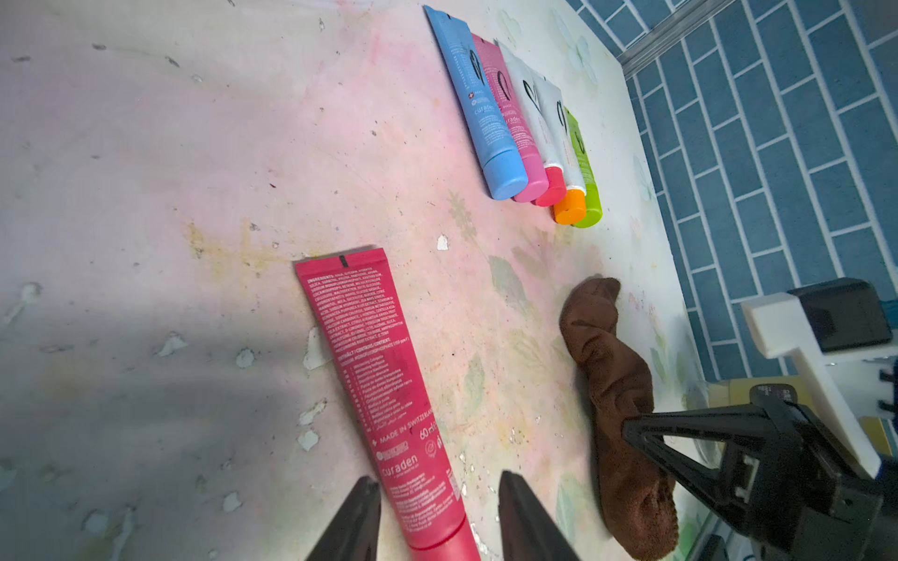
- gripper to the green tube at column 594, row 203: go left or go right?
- Right
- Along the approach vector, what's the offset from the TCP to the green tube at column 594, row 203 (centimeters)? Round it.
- 25cm
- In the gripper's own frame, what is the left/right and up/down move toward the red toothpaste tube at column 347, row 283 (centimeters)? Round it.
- Left: 4cm; up: 3cm
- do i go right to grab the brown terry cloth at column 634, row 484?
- Yes
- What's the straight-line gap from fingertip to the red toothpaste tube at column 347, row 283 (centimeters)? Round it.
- 9cm
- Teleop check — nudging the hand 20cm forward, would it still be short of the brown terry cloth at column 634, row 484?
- No
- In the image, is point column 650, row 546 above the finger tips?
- No
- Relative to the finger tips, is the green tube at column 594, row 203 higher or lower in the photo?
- Higher
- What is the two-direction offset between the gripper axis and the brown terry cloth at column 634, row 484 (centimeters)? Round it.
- Right: 14cm; down: 13cm
